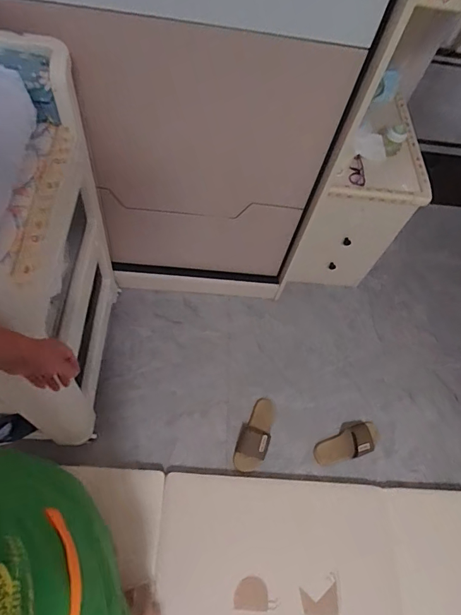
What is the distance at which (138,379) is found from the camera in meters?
1.37

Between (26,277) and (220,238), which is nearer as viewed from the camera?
(26,277)

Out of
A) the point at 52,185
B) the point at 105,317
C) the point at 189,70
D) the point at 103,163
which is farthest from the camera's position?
the point at 105,317

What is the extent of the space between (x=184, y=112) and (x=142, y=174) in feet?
0.74

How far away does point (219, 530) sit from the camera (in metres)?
1.18

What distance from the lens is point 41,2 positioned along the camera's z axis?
0.74m

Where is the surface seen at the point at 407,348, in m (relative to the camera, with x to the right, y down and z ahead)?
(0.676, 0.156, 1.554)

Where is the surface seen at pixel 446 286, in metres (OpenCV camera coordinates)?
(0.882, -0.084, 1.661)

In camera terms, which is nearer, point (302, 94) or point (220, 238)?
point (302, 94)

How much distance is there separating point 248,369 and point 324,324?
1.152ft

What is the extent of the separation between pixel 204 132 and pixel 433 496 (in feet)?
4.19

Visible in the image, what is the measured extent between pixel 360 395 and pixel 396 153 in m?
0.81

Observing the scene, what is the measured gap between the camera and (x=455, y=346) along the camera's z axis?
1554mm

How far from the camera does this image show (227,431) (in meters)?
1.33

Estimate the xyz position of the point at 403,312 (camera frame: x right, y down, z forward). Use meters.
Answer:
(0.692, 0.019, 1.621)

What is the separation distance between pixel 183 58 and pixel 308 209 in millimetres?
531

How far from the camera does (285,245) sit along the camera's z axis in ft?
4.42

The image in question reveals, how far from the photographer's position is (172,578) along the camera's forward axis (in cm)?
112.0

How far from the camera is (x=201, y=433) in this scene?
4.350 ft

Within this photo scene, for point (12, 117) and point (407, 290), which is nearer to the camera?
point (12, 117)

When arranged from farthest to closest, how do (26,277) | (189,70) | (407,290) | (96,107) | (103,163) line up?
1. (407,290)
2. (103,163)
3. (96,107)
4. (189,70)
5. (26,277)

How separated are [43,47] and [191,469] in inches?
43.20

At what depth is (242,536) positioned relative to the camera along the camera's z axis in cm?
117.4
